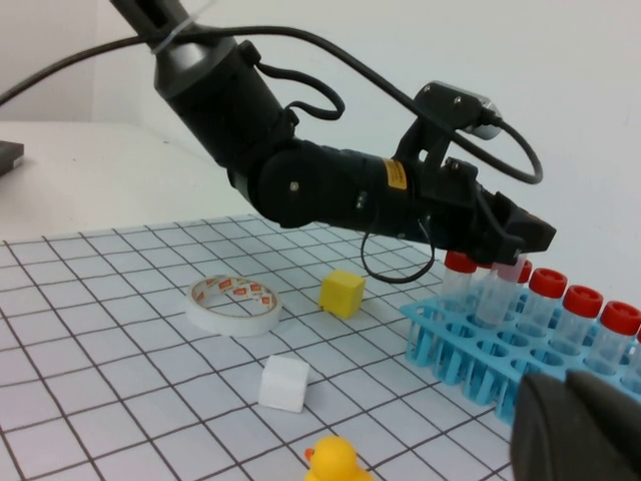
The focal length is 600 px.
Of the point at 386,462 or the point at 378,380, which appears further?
the point at 378,380

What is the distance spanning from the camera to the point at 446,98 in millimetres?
465

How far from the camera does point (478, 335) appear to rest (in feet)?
1.728

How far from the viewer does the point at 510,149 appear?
72.6cm

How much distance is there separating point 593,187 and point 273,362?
41.6cm

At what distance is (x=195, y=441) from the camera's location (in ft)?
1.365

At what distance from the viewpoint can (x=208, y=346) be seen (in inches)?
20.66

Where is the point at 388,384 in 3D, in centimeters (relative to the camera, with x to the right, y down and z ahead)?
(6.5, 11.8, 52.2)

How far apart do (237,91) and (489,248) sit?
8.64 inches

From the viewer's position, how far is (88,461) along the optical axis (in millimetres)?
383

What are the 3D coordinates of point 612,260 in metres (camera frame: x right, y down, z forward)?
(0.323, 0.014, 0.658)

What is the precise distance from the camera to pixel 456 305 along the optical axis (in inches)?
22.04

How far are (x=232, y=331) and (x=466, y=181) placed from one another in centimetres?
24.2

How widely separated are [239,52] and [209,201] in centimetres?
60.3

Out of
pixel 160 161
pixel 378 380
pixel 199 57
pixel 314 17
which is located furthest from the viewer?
pixel 160 161

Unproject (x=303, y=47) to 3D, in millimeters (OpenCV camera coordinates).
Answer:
(-14, -314, 955)

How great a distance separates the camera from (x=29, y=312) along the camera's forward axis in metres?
0.527

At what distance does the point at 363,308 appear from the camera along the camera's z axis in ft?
2.125

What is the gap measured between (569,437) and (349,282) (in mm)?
529

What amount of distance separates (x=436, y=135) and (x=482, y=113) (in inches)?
1.44

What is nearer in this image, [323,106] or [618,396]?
[618,396]

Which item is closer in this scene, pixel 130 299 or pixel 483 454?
pixel 483 454

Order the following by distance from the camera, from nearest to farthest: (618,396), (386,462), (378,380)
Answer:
(618,396) < (386,462) < (378,380)
